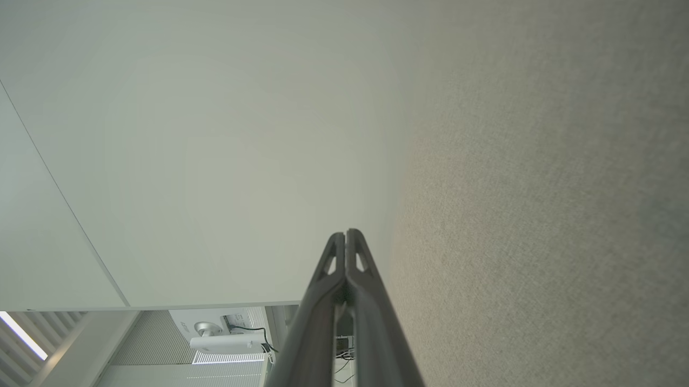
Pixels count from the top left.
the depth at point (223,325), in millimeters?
1204
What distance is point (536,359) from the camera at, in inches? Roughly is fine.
6
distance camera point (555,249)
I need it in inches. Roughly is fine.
6
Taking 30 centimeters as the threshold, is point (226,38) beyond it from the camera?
Yep.
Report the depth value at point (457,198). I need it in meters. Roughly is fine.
0.24
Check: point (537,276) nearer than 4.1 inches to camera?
Nope.
